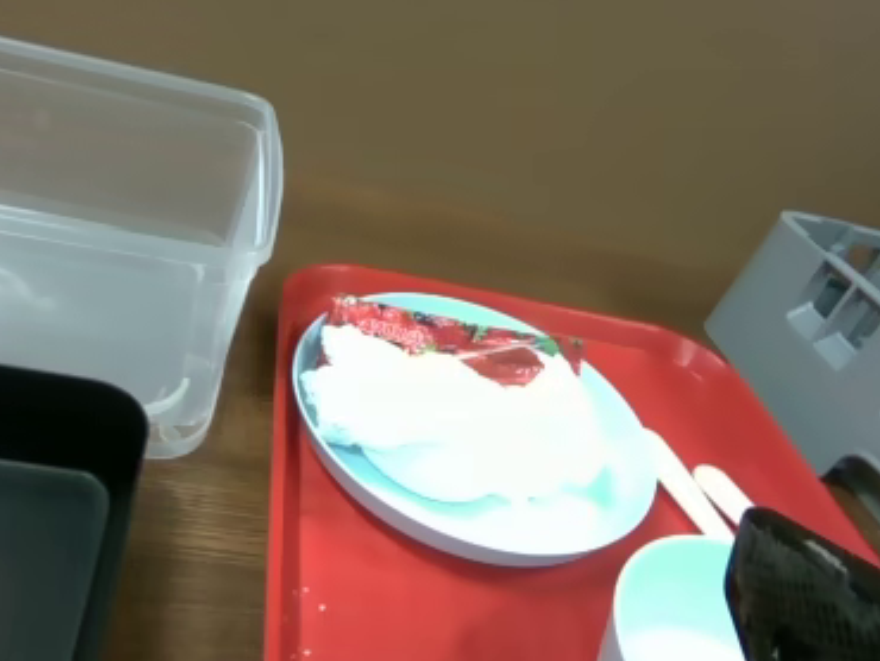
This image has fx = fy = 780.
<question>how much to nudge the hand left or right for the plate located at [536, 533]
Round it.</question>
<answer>Right 8 centimeters</answer>
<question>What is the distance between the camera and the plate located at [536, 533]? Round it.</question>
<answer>34 centimeters</answer>
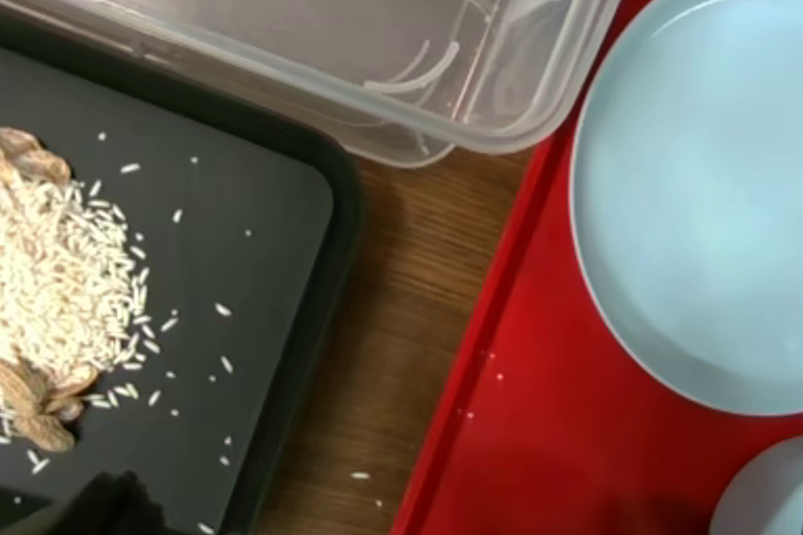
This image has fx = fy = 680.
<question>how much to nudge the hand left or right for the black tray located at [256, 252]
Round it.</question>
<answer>Left 8 centimeters</answer>
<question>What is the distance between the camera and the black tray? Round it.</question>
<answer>25 centimeters</answer>
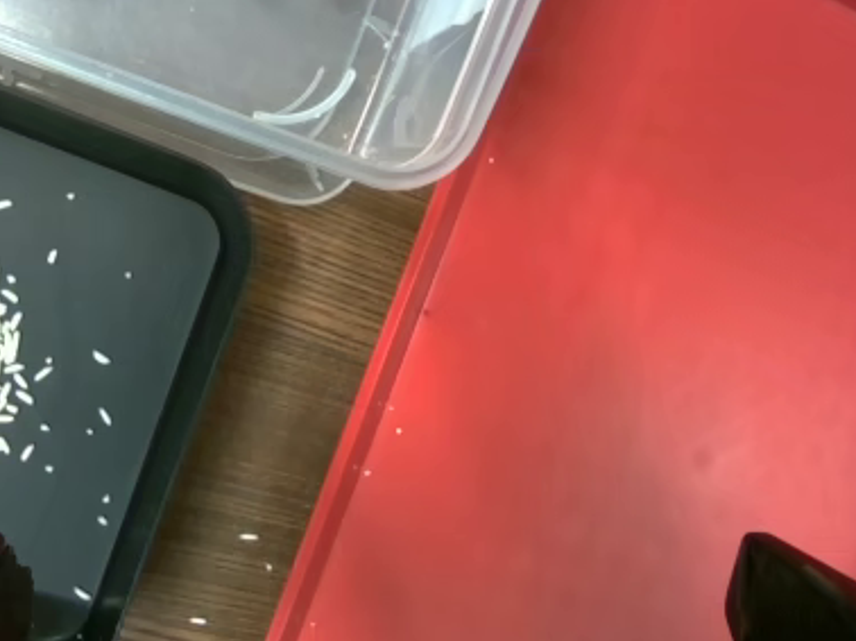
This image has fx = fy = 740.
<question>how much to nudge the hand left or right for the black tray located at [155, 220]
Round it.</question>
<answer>Left 8 centimeters</answer>
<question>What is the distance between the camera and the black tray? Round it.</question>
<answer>25 centimeters</answer>
